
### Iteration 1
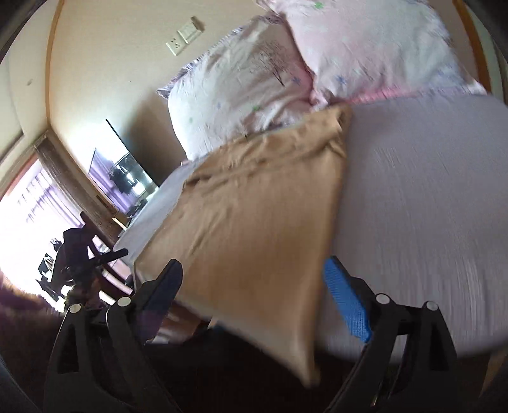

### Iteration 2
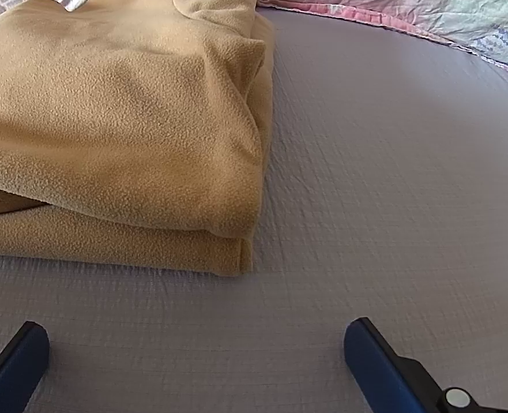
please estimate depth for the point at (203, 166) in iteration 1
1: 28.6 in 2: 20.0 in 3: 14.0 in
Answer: 2
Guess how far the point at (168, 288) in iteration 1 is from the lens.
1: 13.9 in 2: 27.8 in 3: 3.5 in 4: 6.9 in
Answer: 3
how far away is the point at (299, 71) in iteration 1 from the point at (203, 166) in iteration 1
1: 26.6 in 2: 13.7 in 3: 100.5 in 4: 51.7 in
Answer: 2
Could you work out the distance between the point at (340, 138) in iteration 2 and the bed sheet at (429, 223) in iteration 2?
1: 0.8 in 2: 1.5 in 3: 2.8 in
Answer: 3
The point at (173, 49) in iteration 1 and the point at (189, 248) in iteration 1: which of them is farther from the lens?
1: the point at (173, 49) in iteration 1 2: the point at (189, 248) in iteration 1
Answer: 1
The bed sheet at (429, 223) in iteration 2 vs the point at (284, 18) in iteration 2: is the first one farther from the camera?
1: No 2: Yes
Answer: 1
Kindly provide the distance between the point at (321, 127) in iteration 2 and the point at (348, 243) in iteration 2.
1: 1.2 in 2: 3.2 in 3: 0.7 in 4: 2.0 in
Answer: 2
